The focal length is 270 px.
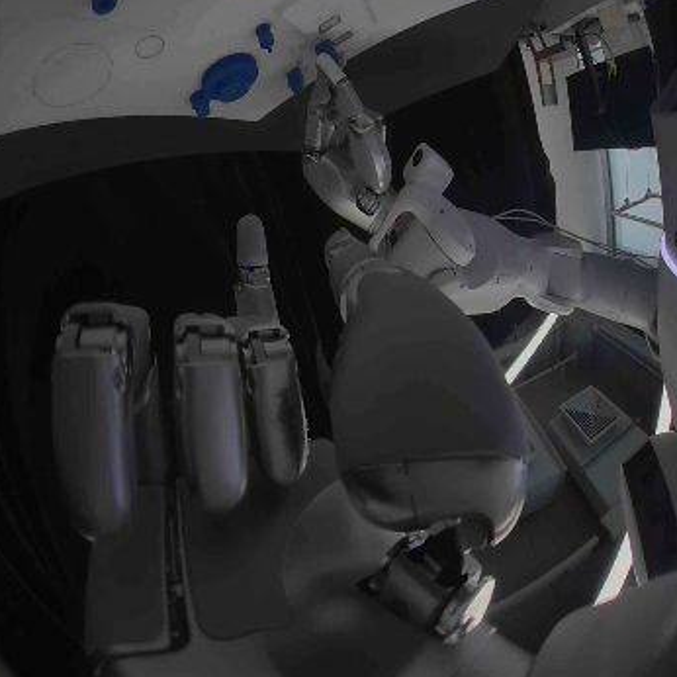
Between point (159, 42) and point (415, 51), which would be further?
point (415, 51)

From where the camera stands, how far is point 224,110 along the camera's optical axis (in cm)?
27.2

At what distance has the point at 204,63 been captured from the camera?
0.541ft

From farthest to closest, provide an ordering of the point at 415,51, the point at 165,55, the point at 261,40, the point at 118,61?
the point at 415,51 > the point at 261,40 > the point at 165,55 > the point at 118,61

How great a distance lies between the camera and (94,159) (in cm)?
19.3

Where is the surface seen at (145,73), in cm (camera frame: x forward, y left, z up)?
(13.3, 15.8, 17.2)

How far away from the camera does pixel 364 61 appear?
300 mm

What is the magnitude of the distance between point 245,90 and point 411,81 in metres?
0.420

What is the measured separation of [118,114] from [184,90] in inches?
2.82

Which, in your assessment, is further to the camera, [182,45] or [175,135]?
[175,135]

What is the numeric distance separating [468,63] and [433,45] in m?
0.206

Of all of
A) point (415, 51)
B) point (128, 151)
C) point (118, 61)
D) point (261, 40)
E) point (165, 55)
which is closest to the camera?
point (118, 61)

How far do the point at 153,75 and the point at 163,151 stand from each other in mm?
184

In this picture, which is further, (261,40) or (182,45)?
(261,40)

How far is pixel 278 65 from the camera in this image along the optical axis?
0.229 metres

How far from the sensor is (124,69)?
11.3 cm

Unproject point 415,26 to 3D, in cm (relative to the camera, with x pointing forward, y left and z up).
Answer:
(23.7, -11.3, 31.7)

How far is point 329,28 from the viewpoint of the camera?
18.6 centimetres

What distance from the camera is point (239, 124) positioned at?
1.120 feet

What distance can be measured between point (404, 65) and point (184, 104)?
0.373 metres

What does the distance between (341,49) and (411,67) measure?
22.6 cm

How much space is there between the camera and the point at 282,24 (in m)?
0.164

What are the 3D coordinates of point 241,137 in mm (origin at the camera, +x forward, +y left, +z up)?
(403, 175, 294)
